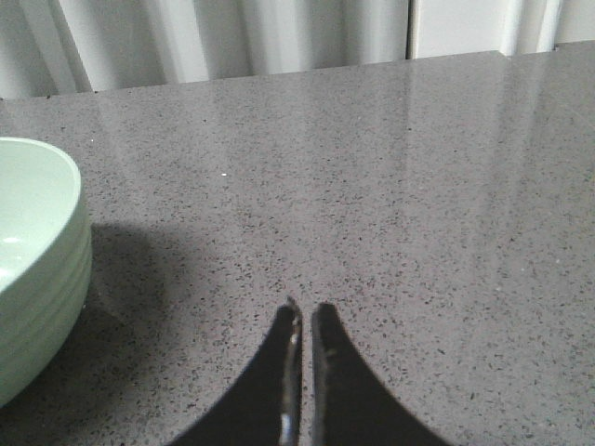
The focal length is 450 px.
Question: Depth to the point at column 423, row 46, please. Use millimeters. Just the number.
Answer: 610

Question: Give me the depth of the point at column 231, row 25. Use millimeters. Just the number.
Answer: 607

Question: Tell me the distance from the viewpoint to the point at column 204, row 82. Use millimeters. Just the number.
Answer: 613

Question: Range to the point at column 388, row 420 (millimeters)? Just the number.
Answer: 66

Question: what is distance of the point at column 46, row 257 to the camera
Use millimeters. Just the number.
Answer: 197

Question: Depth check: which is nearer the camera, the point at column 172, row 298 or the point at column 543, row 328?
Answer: point at column 543, row 328

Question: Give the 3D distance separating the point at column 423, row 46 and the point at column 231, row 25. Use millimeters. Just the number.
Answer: 256

